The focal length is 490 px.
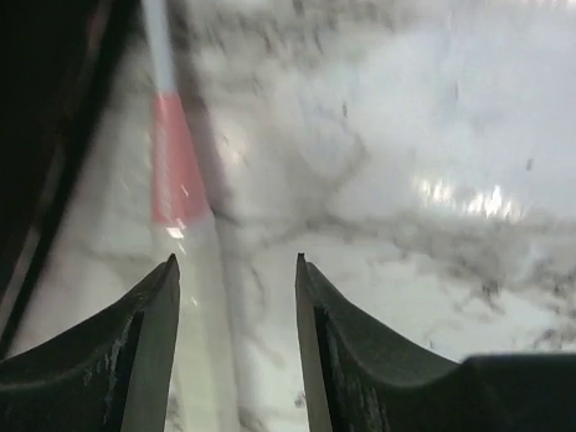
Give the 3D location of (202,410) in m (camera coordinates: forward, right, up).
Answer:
(0.210, -0.037, -0.084)

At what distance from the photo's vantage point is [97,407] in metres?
0.07

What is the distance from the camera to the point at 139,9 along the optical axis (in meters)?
0.16

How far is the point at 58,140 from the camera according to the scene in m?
0.16

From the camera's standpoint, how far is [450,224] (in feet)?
0.59

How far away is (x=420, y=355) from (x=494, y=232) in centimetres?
11.3

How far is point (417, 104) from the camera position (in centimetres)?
16.4

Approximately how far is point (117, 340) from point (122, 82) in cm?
11.9

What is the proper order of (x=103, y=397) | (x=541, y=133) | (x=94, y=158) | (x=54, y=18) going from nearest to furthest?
(x=103, y=397)
(x=54, y=18)
(x=541, y=133)
(x=94, y=158)

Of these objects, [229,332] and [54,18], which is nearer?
[54,18]

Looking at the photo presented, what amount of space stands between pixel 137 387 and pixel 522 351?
0.16m

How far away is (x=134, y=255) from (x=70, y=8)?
0.335ft

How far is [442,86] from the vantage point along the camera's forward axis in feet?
0.53

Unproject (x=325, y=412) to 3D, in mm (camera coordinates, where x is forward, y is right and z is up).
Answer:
(85, 6, -34)

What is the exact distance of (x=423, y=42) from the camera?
0.513ft

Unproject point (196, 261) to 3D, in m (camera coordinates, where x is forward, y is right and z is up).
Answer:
(0.180, -0.034, -0.017)

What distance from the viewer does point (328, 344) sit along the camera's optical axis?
0.286 ft

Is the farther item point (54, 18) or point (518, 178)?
point (518, 178)

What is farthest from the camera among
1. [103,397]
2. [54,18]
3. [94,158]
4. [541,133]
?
[94,158]

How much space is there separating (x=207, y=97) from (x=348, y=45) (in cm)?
5.2

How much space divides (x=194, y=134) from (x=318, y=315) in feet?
0.34

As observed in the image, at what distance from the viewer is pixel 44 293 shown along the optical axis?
0.725 ft

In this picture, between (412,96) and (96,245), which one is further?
(96,245)
